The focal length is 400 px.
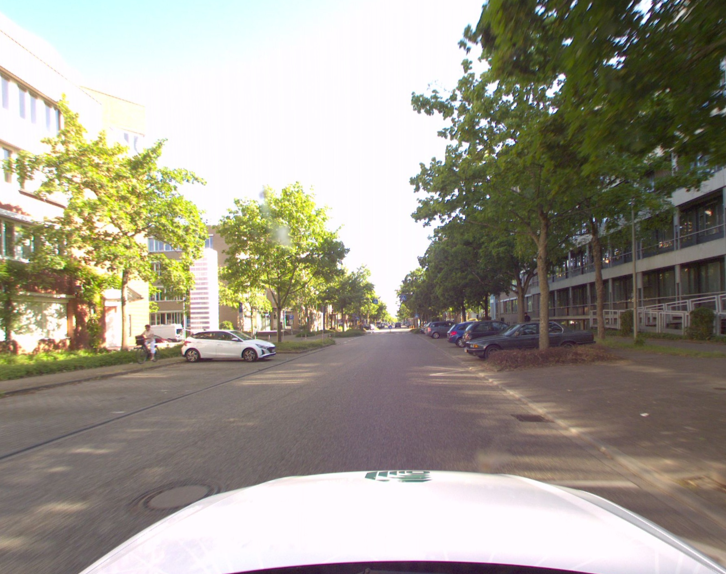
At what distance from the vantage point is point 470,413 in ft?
20.8

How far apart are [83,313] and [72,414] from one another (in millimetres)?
18667

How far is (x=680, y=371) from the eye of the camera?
8.58 meters

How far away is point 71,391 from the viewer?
10.9m

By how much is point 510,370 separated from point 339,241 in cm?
1709

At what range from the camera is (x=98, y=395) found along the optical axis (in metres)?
9.83

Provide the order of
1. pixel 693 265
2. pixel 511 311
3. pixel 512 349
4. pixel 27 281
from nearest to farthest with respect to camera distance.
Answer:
1. pixel 512 349
2. pixel 27 281
3. pixel 693 265
4. pixel 511 311

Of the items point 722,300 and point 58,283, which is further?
point 58,283

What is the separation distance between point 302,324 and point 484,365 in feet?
198

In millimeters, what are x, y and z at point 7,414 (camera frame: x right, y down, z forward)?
(-6746, 2436, 7940)

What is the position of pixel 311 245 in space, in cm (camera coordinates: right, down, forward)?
(-292, -232, 2376)

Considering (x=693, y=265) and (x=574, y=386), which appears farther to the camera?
(x=693, y=265)

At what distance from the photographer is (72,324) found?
2255cm

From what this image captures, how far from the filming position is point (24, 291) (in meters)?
20.2

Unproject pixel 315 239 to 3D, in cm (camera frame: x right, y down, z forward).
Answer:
(-259, -262, 2315)

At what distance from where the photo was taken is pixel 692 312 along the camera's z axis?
16.0 meters

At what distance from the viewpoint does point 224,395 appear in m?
9.23

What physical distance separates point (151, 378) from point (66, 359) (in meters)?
6.35

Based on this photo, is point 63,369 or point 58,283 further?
point 58,283

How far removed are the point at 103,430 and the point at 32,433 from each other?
3.51 ft

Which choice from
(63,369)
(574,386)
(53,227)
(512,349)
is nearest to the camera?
(574,386)

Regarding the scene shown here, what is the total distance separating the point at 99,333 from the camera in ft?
75.1

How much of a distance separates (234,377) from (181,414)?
5356mm
